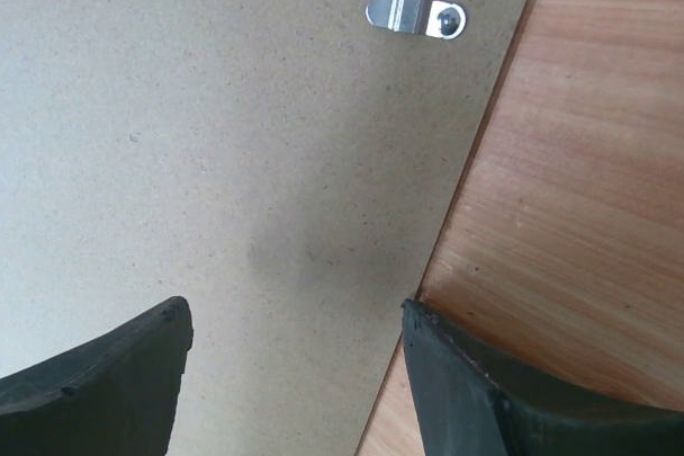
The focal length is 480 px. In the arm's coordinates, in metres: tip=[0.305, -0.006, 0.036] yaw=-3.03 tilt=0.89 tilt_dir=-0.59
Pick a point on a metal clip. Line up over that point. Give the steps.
Metal clip: pixel (401, 14)
Spot straight below the gripper: (339, 293)
Offset right in the picture ~ 0.022 m
Offset up in the picture ~ 0.083 m
Picture right, in the arm's axes = (cos(yaw), sin(yaw)) = (cos(-3.03), sin(-3.03)) = (-0.994, -0.111)
Picture up, in the arm's axes = (-sin(yaw), cos(yaw)) = (0.111, -0.994)
Move = offset right * picture right + offset up * picture up = 0.022 * (-0.994, -0.111) + 0.083 * (0.111, -0.994) = (-0.013, -0.085) m
New position = tip + move = (0.305, -0.006) + (-0.013, -0.085) = (0.292, -0.091) m
Distance to move = sqrt((-0.013)**2 + (-0.085)**2) = 0.086 m
Lined up before moving (within 0.02 m)? 0.086 >= 0.02, so no
